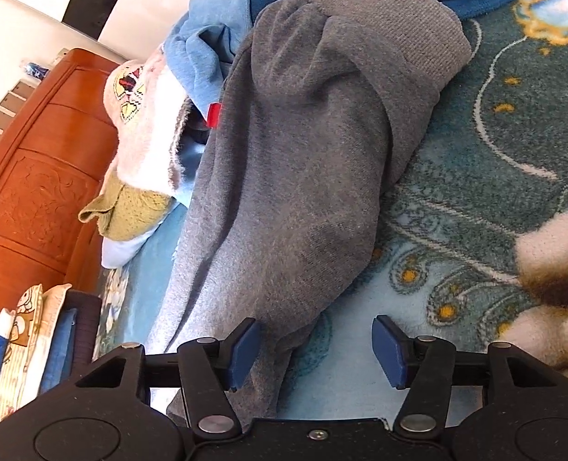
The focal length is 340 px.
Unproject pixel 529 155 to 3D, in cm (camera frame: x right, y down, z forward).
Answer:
(10.3, -3.3, 11.6)

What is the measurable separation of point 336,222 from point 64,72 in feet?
5.539

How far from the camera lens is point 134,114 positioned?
43.3cm

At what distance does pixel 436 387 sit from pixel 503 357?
0.078 feet

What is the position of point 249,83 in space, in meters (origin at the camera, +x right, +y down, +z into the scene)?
(-0.026, -0.103, 0.226)

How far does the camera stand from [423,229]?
0.151m

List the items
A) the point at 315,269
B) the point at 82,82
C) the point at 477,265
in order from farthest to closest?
the point at 82,82
the point at 315,269
the point at 477,265

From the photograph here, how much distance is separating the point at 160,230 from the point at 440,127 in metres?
0.508

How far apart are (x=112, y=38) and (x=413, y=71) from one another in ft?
6.666

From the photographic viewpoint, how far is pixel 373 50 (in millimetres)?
144

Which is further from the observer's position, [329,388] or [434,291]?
[329,388]

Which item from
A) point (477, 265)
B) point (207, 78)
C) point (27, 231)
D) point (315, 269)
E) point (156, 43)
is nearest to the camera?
point (477, 265)

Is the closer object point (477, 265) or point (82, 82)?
point (477, 265)

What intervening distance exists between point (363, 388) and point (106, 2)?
204.3 centimetres

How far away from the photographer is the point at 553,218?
0.099 meters

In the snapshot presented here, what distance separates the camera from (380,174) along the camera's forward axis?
0.162 metres

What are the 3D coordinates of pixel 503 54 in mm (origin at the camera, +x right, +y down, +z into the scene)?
(119, -100, 144)

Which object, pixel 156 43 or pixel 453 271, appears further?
pixel 156 43

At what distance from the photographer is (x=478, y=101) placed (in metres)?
0.150

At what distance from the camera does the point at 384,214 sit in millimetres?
174

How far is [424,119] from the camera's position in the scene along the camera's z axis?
0.158 meters

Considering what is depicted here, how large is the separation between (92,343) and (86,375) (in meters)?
0.849

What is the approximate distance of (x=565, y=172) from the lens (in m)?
0.100
